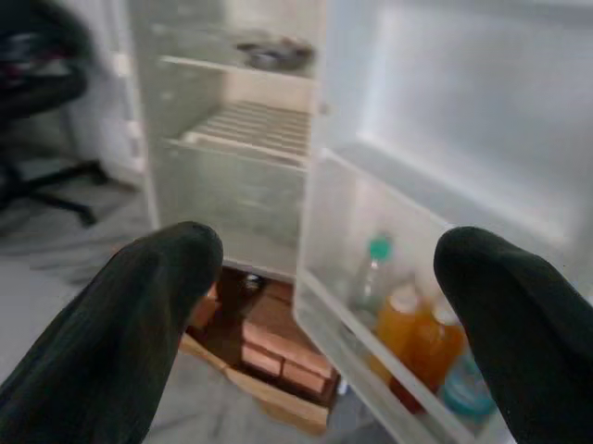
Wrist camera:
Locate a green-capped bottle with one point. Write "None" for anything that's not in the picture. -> (372, 272)
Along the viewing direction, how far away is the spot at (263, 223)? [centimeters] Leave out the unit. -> 87.7
